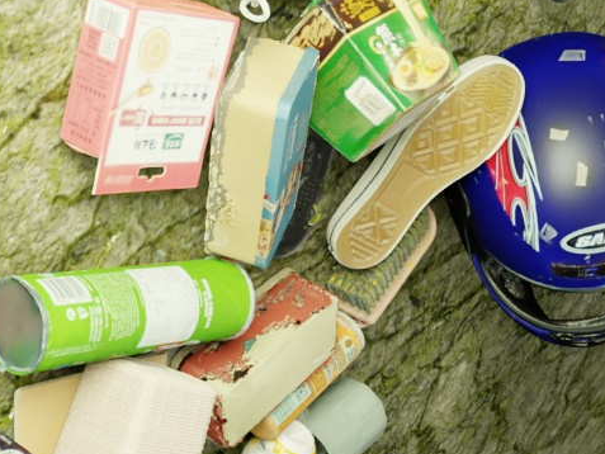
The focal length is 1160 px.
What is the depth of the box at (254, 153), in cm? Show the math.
Opposite edges: (276, 41), (239, 262)
Real span across the line of sight ≈ 17.1 cm
Span in the image = √((276 − 239)² + (262 − 41)²) = 224 px
Depth = focal length × real span / span in the image = 1160 × 17.1 / 224 = 88.6 cm
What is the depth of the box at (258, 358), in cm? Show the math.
Opposite edges: (207, 429), (337, 306)
Real span across the line of sight ≈ 16.4 cm
Span in the image = √((337 − 207)² + (429 − 306)²) = 179 px
Depth = focal length × real span / span in the image = 1160 × 16.4 / 179 = 106.3 cm
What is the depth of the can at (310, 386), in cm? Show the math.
Opposite edges: (355, 321), (267, 439)
Real span across the line of sight ≈ 14.6 cm
Span in the image = √((355 − 267)² + (439 − 321)²) = 147 px
Depth = focal length × real span / span in the image = 1160 × 14.6 / 147 = 115.2 cm
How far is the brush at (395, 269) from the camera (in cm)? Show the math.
Opposite edges: (427, 207), (347, 314)
Real span across the line of sight ≈ 13.7 cm
Span in the image = √((427 − 347)² + (314 − 207)²) = 134 px
Depth = focal length × real span / span in the image = 1160 × 13.7 / 134 = 118.6 cm
